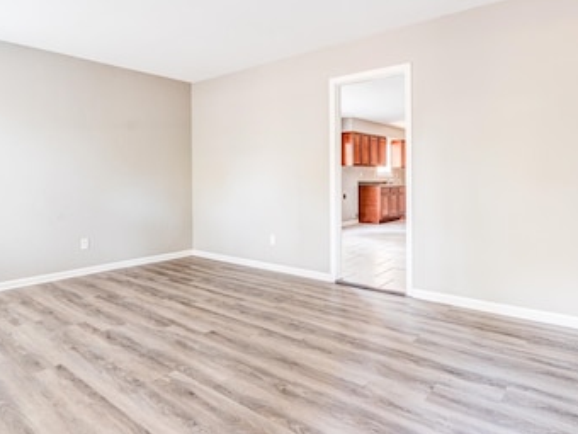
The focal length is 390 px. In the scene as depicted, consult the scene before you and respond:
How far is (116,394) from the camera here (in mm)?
2177

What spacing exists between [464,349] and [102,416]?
2.03 m

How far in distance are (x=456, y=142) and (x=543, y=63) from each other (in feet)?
2.78

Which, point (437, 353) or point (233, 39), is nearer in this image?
point (437, 353)

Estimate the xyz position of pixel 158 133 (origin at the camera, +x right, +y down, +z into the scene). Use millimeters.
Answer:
(-1702, -1168, 5238)

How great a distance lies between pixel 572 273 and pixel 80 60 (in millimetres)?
5212

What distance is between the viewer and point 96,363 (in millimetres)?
2523

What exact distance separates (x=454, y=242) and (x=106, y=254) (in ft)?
12.9

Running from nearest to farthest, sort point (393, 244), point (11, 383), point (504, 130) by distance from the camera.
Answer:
point (11, 383) < point (504, 130) < point (393, 244)

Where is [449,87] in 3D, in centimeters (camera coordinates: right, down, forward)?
(140, -113, 311)

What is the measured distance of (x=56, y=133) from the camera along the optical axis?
4358 mm

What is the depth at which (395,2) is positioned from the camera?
112 inches

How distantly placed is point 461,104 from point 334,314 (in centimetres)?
203

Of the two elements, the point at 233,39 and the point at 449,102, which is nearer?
the point at 449,102

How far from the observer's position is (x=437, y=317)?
3040mm

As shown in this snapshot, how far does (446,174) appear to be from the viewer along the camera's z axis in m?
3.20

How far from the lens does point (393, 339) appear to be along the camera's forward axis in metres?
2.68

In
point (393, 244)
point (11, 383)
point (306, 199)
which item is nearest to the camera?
point (11, 383)

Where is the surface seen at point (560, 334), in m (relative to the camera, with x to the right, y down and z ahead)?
(1.87, 0.78, 2.62)

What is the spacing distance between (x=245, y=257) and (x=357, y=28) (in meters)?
3.04

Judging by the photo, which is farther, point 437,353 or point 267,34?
point 267,34

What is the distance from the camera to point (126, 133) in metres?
4.93

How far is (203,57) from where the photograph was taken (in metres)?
4.32
